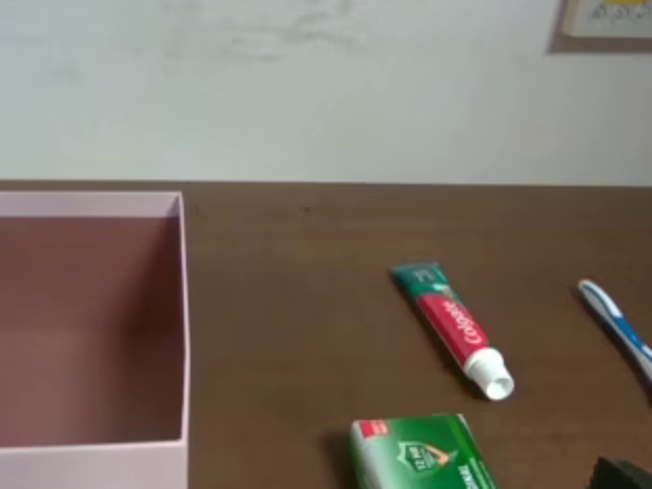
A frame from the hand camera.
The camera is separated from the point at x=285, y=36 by 577 mm.
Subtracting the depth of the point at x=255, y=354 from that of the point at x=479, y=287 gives 102 mm.
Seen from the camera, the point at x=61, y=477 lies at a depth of 203 mm.
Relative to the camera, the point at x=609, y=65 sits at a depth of 653 mm.
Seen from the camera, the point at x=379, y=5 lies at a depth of 581 mm.
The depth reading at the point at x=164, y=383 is 365 mm.
